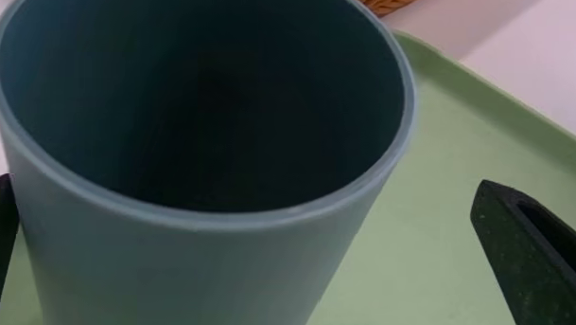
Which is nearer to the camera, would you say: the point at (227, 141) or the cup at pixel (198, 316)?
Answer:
the cup at pixel (198, 316)
